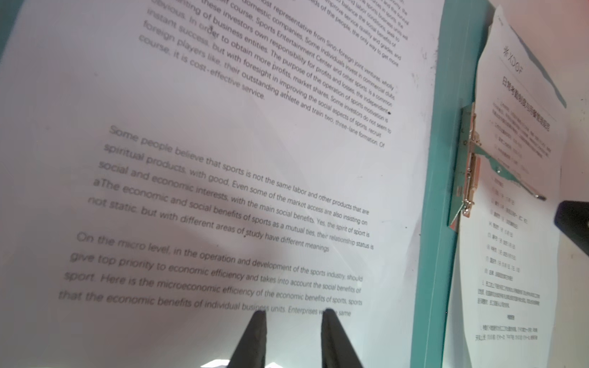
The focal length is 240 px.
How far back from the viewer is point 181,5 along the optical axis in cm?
10.5

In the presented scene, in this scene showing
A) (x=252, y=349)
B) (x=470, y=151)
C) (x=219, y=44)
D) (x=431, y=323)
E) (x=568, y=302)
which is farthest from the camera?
(x=568, y=302)

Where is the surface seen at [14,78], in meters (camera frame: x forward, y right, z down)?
(0.079, -0.094, -0.033)

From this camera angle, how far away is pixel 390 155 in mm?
162

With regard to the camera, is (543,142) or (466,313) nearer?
(466,313)

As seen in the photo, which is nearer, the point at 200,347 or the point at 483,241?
the point at 200,347

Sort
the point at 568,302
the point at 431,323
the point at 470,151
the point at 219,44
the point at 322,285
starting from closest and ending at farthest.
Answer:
the point at 219,44 < the point at 322,285 < the point at 431,323 < the point at 470,151 < the point at 568,302

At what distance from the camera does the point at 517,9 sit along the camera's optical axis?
0.873ft

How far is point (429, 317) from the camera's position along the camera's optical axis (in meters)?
0.175

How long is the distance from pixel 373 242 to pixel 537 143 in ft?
0.876

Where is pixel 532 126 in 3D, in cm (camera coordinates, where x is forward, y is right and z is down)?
(27.4, 26.4, -6.0)

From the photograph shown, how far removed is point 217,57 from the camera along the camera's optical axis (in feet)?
0.365

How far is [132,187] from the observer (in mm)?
94

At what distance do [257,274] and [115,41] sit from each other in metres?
0.110

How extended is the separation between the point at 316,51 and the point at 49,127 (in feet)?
0.406

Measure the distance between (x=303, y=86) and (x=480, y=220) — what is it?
0.192 m

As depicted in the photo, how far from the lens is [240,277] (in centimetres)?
11.3

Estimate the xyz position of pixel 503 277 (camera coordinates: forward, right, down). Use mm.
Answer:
(227, 196, 82)

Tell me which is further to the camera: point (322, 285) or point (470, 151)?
point (470, 151)

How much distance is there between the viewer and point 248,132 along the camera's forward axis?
0.384 ft

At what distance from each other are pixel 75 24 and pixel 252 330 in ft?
0.397

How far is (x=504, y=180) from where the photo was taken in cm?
23.4

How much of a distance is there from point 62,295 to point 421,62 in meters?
0.236
